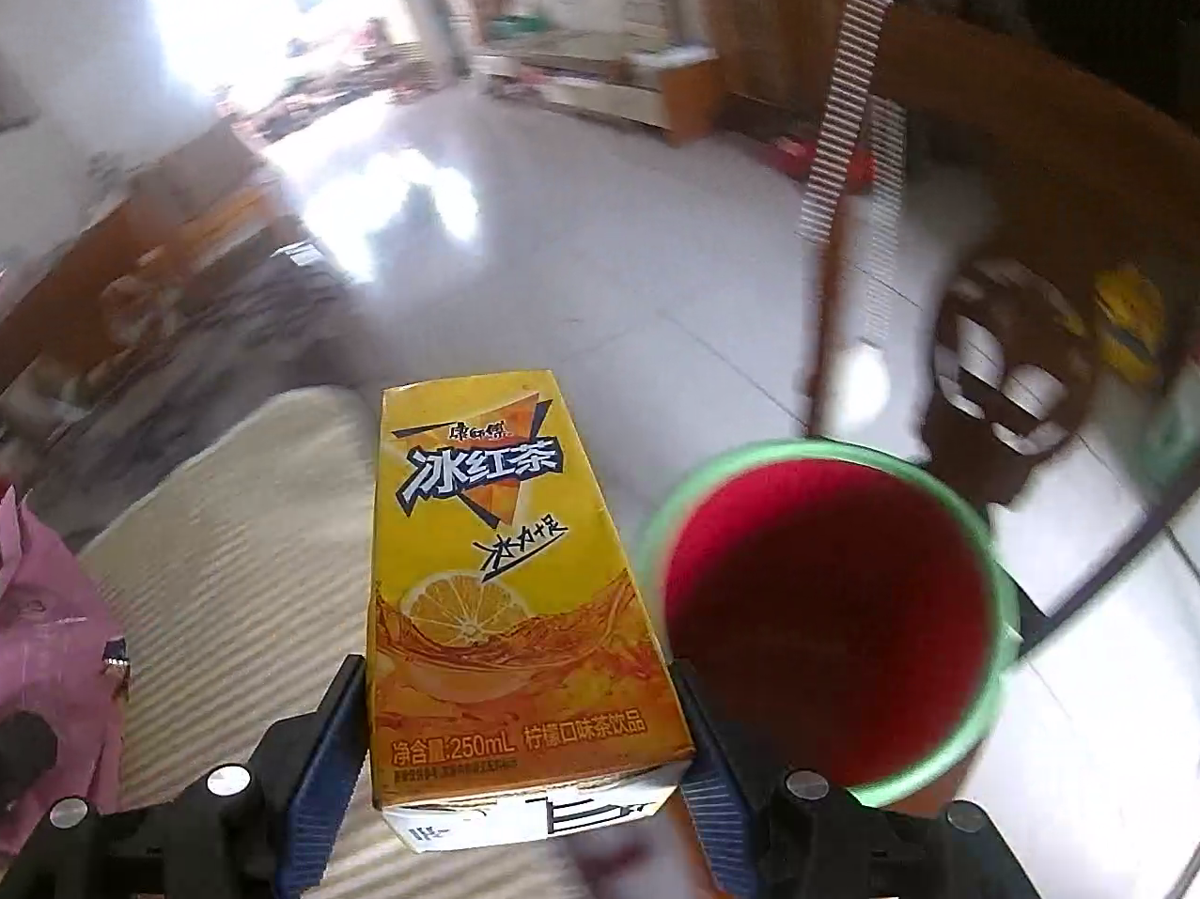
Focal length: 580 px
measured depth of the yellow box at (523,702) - 97 mm.
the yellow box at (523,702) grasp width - 54 mm.
